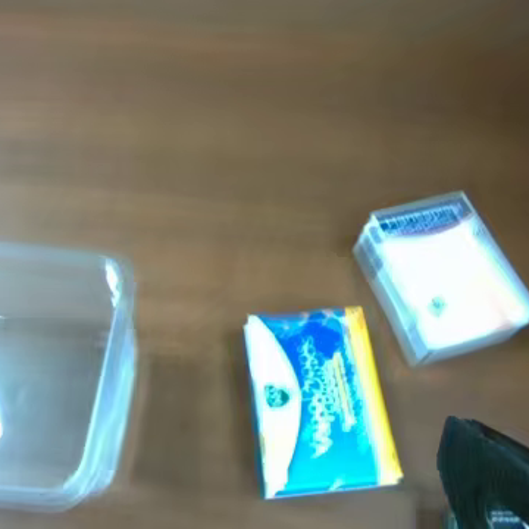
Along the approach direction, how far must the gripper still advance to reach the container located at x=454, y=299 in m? 0.212 m.
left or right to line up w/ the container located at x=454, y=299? Right.
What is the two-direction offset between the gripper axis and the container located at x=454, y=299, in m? 0.155 m right and 0.085 m down.
